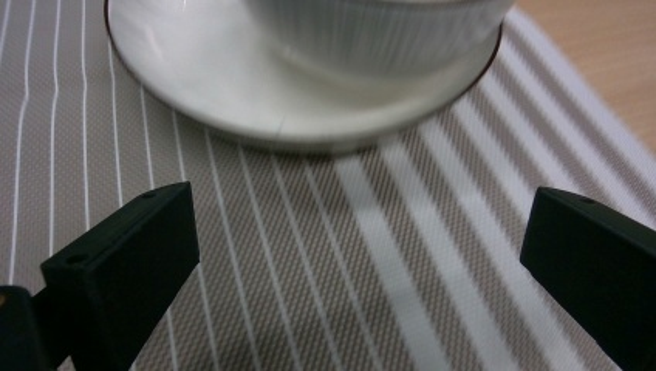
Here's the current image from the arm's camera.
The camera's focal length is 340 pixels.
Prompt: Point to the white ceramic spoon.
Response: No white ceramic spoon in view.

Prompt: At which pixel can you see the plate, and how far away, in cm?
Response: column 234, row 101, 15.6 cm

